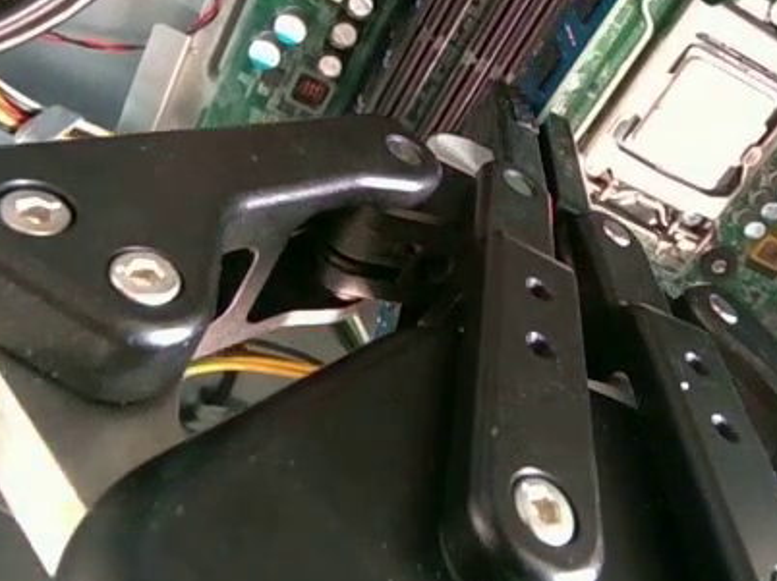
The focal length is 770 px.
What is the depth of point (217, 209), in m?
0.087
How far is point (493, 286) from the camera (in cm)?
9.4
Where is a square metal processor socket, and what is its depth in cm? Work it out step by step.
Location: (723, 87)
Edge pixels: (628, 199), (773, 28)
Size in pixels = √((773 − 628)² + (199 − 28)²) = 224 px
True size ≈ 5.9 cm
Distance = focal length × true size ÷ size in pixels = 770 × 5.9 ÷ 224 = 20.3 cm
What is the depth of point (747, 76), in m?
0.200
